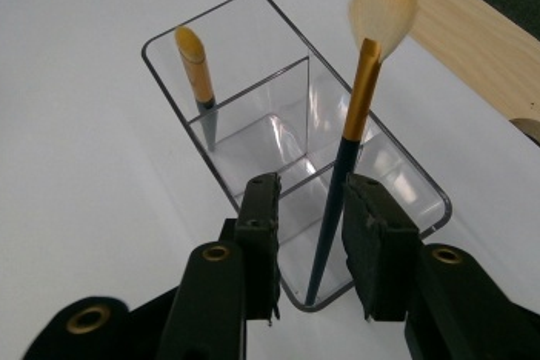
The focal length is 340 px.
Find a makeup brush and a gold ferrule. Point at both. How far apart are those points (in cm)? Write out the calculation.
Makeup brush: pixel (380, 20), depth ≈ 10.3 cm
Gold ferrule: pixel (368, 71), depth ≈ 10.7 cm
Offset in the image plane ≈ 1.5 cm
Depth offset = 10.7 - 10.3 = 0.4 cm
Total distance = √(offset in the image plane² + depth offset²) = √(1.5² + 0.4²) = 1.6 cm
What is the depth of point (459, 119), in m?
0.236
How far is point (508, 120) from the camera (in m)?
0.233
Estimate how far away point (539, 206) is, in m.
0.207
